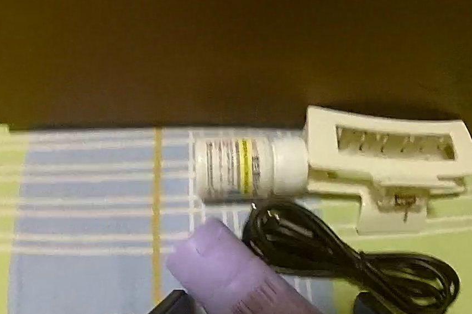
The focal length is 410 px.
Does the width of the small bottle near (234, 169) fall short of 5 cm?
yep
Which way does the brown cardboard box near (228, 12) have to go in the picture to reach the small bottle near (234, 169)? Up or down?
down
